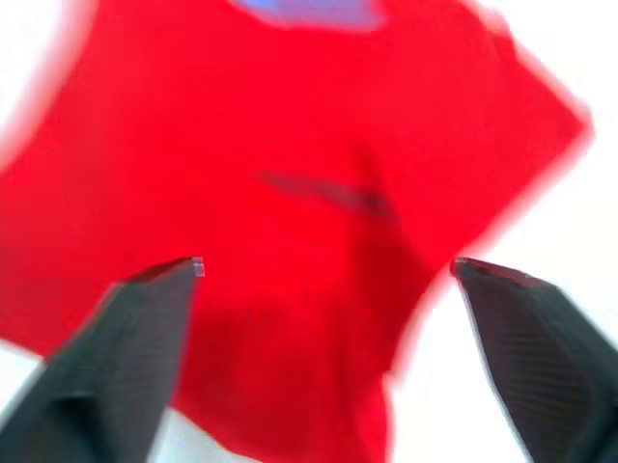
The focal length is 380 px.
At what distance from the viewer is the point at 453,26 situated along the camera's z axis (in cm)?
16.3

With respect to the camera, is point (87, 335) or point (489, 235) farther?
point (489, 235)

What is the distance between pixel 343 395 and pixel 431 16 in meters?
0.161

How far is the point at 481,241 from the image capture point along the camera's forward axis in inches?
5.58

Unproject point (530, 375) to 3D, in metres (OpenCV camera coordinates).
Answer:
(0.042, 0.028, 0.070)

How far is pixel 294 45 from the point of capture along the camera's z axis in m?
0.169

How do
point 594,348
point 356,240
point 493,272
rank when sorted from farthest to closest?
point 356,240 → point 493,272 → point 594,348

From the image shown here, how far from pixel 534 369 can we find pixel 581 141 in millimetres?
132

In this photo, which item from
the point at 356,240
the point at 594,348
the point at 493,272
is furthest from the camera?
the point at 356,240

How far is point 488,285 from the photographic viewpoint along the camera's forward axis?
87 millimetres

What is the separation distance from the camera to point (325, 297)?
0.136 m

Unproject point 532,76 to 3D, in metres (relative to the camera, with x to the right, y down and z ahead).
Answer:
(0.096, -0.065, 0.160)

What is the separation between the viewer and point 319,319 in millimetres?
132

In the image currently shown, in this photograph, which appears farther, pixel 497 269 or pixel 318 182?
pixel 318 182

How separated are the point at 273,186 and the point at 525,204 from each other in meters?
0.101

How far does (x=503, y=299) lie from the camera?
80 mm

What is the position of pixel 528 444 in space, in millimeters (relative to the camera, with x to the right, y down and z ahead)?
(42, 41, 72)

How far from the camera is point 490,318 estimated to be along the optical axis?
3.42 inches

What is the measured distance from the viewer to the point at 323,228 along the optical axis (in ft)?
0.476

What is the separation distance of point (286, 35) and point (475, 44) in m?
0.083

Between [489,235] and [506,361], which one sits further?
[489,235]

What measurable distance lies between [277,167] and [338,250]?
0.138 feet

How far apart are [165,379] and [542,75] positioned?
186mm
